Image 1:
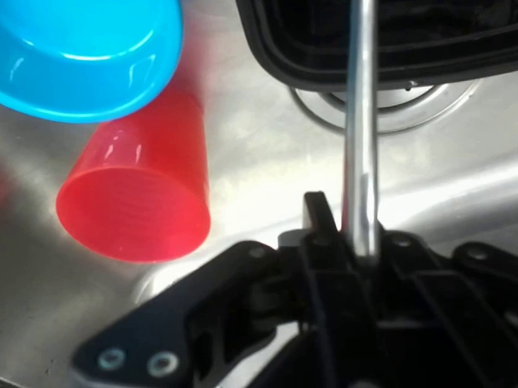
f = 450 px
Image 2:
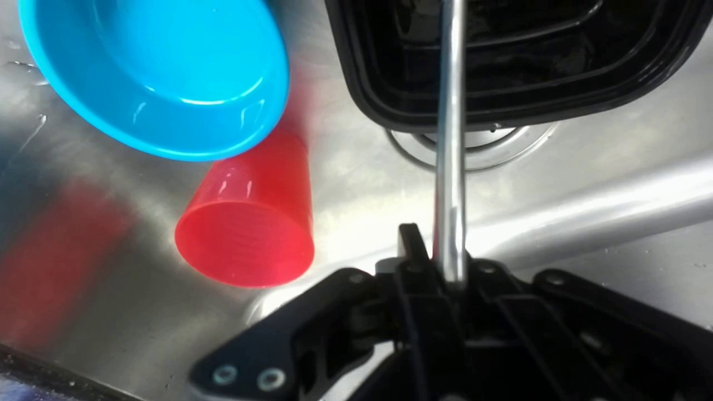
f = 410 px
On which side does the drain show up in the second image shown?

Right.

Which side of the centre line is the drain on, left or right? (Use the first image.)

Right.

